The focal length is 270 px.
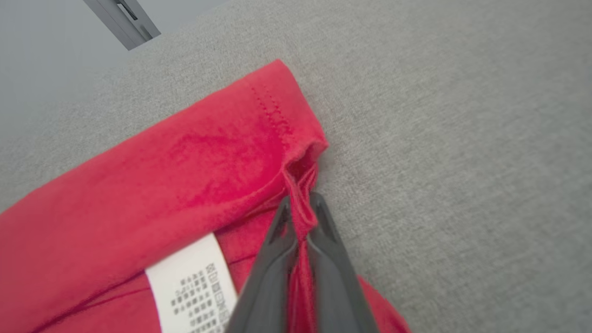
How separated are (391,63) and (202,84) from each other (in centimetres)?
9.9

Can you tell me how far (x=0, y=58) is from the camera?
44.5 centimetres

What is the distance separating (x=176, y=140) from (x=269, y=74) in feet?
0.147

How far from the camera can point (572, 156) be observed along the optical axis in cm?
8.3

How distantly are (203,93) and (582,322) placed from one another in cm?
16.8

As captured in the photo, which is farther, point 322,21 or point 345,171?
point 322,21

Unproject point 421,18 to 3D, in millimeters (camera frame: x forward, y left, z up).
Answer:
(136, -64, 75)

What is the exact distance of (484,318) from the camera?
66 mm

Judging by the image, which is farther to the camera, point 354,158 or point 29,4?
point 29,4

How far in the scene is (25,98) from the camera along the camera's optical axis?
19.99 inches

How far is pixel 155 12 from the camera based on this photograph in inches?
18.91

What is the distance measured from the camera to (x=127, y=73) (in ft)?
0.620

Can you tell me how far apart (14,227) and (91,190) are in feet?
0.117

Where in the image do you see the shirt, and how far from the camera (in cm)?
[169, 178], 9.9 cm

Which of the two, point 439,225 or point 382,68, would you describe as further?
point 382,68

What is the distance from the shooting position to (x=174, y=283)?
0.283 feet

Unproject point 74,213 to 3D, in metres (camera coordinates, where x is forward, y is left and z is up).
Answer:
(0.099, 0.084, -0.018)

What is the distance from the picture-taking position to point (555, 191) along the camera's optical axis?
7.9cm
